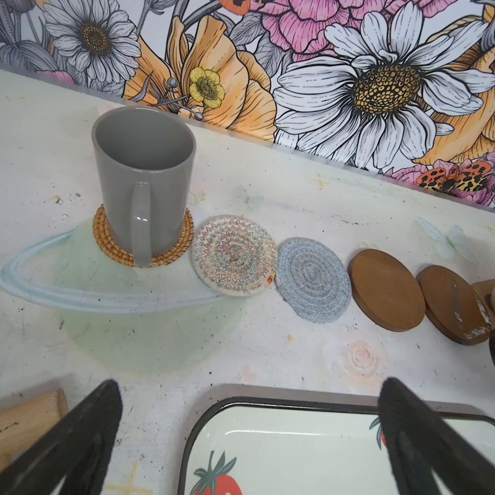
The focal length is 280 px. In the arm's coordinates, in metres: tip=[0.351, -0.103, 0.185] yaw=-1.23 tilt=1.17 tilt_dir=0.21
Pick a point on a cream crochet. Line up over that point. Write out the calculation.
Cream crochet: pixel (234, 255)
Spot straight below the gripper: (189, 445)
Gap right in the picture ≈ 0.031 m
Gap up in the picture ≈ 0.174 m
Picture right, in the arm's axes = (cos(yaw), sin(yaw)) = (cos(-1.23), sin(-1.23)) = (0.334, -0.942)
Picture up, in the arm's axes = (-sin(yaw), cos(yaw)) = (0.942, 0.334)
Move = gap right × picture right + gap up × picture up = 0.031 × (0.334, -0.942) + 0.174 × (0.942, 0.334) = (0.174, 0.029) m
Target = tip + move = (0.351, -0.103) + (0.174, 0.029) = (0.525, -0.074) m
Distance to move = √(0.174² + 0.029²) = 0.176 m
Lined up already (within 0.02 m)? 0.176 ≥ 0.02, so no
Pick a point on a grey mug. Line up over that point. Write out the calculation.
Grey mug: pixel (144, 171)
Spot straight below the gripper: (189, 445)
Gap right in the picture ≈ -0.066 m
Gap up in the picture ≈ 0.147 m
Picture right, in the arm's axes = (cos(yaw), sin(yaw)) = (cos(-1.23), sin(-1.23)) = (0.334, -0.942)
Picture up, in the arm's axes = (-sin(yaw), cos(yaw)) = (0.942, 0.334)
Move = gap right × picture right + gap up × picture up = -0.066 × (0.334, -0.942) + 0.147 × (0.942, 0.334) = (0.116, 0.111) m
Target = tip + move = (0.351, -0.103) + (0.116, 0.111) = (0.467, 0.008) m
Distance to move = √(0.116² + 0.111²) = 0.161 m
Lined up already (within 0.02 m)? 0.161 ≥ 0.02, so no
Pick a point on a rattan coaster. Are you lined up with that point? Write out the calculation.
Rattan coaster: pixel (111, 245)
Spot straight below the gripper: (189, 445)
Gap right in the picture ≈ -0.101 m
Gap up in the picture ≈ 0.161 m
Picture right, in the arm's axes = (cos(yaw), sin(yaw)) = (cos(-1.23), sin(-1.23)) = (0.334, -0.942)
Picture up, in the arm's axes = (-sin(yaw), cos(yaw)) = (0.942, 0.334)
Move = gap right × picture right + gap up × picture up = -0.101 × (0.334, -0.942) + 0.161 × (0.942, 0.334) = (0.118, 0.149) m
Target = tip + move = (0.351, -0.103) + (0.118, 0.149) = (0.469, 0.046) m
Distance to move = √(0.118² + 0.149²) = 0.190 m
Lined up (within 0.02 m)? 0.190 ≥ 0.02, so no
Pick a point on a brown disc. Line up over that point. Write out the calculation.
Brown disc: pixel (386, 290)
Spot straight below the gripper: (189, 445)
Gap right in the picture ≈ 0.235 m
Gap up in the picture ≈ 0.161 m
Picture right, in the arm's axes = (cos(yaw), sin(yaw)) = (cos(-1.23), sin(-1.23)) = (0.334, -0.942)
Picture up, in the arm's axes = (-sin(yaw), cos(yaw)) = (0.942, 0.334)
Move = gap right × picture right + gap up × picture up = 0.235 × (0.334, -0.942) + 0.161 × (0.942, 0.334) = (0.230, -0.168) m
Target = tip + move = (0.351, -0.103) + (0.230, -0.168) = (0.581, -0.271) m
Distance to move = √(0.230² + (-0.168)²) = 0.285 m
Lined up already (within 0.02 m)? 0.285 ≥ 0.02, so no
